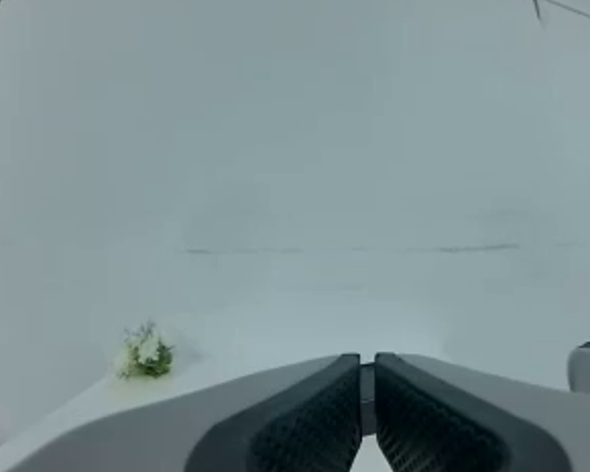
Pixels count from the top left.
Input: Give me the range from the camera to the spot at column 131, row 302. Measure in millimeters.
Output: about 876 millimeters
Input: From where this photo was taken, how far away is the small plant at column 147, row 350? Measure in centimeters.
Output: about 71.7 centimeters
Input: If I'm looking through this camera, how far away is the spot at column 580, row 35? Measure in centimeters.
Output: about 78.2 centimeters
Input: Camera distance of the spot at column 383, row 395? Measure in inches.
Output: about 3.9 inches
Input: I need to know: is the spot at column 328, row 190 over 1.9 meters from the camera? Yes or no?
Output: no
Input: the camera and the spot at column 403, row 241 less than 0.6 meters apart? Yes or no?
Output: no
